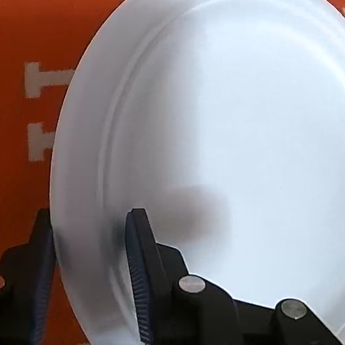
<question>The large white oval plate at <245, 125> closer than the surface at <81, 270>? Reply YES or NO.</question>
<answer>NO</answer>
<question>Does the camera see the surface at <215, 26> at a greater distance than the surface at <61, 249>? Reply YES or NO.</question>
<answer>YES</answer>
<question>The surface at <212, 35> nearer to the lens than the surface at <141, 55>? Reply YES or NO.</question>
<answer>NO</answer>
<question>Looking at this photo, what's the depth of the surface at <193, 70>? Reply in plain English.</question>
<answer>It's about 14.6 cm away.</answer>
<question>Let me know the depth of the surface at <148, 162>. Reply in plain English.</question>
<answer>13.5 cm.</answer>
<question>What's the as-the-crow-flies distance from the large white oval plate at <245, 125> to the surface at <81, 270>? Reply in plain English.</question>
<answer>Best guess: 10.0 cm.</answer>
